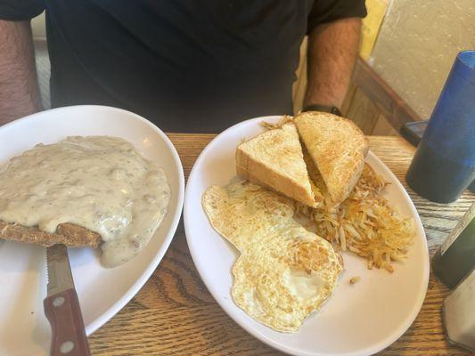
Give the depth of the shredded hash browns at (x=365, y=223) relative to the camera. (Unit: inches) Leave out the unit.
21.1

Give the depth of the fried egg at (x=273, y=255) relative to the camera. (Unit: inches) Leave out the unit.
19.3

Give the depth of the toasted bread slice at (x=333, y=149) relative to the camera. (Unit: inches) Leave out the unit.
22.8

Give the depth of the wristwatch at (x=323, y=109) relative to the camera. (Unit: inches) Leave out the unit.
28.1

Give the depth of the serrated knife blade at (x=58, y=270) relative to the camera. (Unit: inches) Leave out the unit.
17.3

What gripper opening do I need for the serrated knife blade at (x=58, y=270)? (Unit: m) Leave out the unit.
0.021

